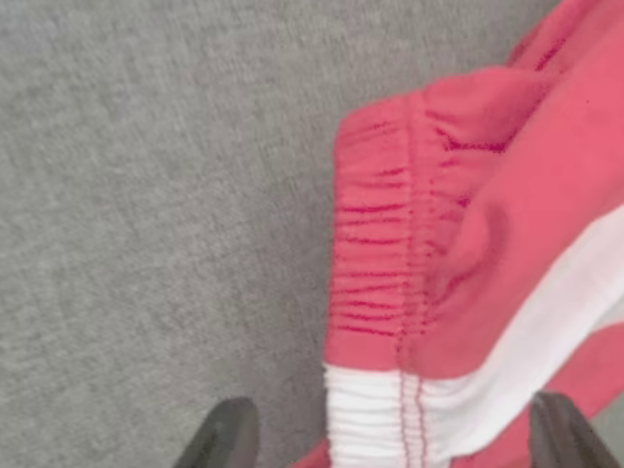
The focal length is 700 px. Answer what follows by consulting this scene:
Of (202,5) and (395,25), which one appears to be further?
(395,25)

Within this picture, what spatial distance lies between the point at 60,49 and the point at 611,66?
0.096m

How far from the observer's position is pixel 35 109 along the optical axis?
13.2 cm

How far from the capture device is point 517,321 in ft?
0.383

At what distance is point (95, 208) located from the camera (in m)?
0.136

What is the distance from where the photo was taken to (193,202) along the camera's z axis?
0.477 ft

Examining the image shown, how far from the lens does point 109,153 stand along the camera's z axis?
0.138 metres

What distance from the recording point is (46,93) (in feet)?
0.438

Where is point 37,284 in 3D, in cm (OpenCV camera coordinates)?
(-4.8, 0.9, 13.0)

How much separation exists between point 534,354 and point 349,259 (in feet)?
0.123

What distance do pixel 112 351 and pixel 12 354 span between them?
0.056ft

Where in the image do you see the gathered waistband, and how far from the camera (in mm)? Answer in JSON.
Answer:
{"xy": [368, 382], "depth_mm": 112}

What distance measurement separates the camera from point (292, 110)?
157 mm

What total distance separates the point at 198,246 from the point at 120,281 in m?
0.017

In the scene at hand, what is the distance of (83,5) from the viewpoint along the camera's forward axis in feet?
0.453

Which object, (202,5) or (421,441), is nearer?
(421,441)

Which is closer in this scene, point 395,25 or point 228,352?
point 228,352

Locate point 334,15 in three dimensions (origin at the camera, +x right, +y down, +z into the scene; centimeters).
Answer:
(0.5, -4.7, 16.4)
